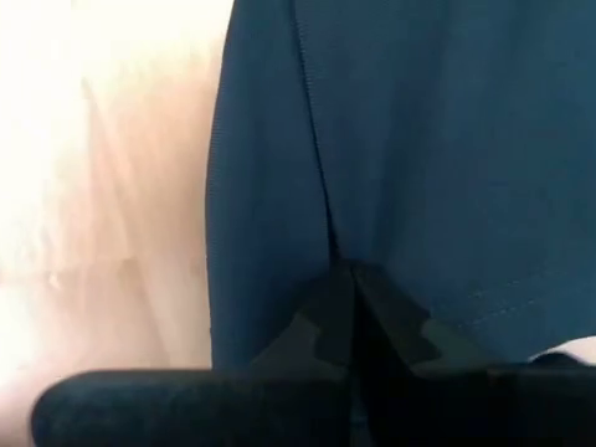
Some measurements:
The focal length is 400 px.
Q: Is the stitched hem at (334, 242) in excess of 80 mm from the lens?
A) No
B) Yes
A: B
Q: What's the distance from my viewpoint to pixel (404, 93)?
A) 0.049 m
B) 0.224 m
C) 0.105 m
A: C
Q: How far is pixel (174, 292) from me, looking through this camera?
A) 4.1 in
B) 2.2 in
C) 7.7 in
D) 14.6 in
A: A
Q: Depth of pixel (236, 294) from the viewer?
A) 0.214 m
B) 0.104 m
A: B
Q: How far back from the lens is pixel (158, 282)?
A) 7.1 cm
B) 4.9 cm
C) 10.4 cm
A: C
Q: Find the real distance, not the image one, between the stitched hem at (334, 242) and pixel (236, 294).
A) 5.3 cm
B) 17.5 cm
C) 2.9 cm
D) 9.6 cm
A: C
